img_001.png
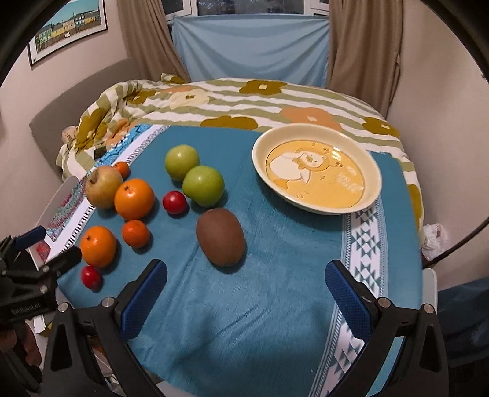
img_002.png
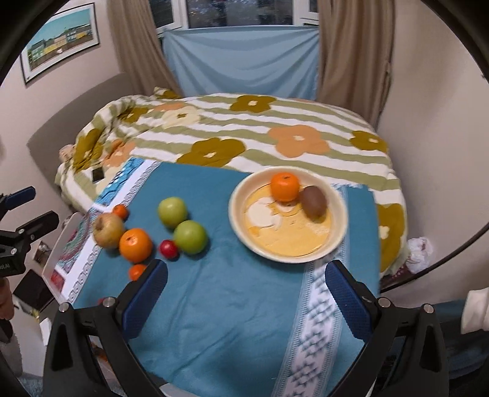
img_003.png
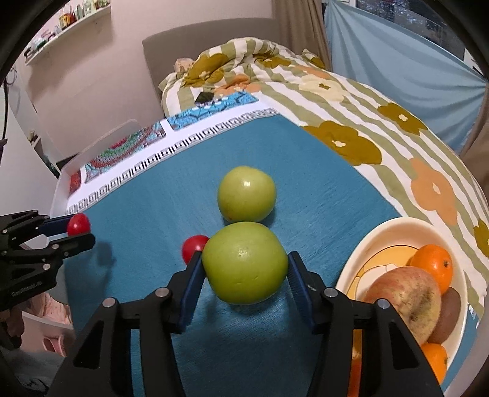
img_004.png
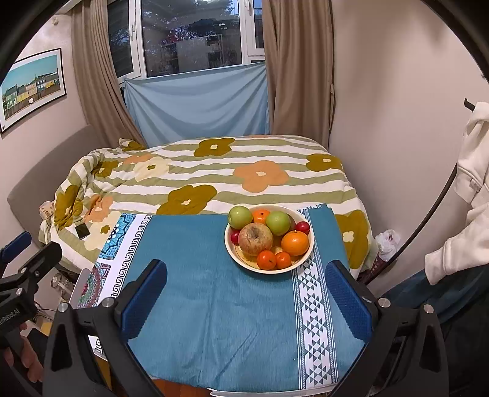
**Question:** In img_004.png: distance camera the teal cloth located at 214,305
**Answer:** Looks like 13 inches.

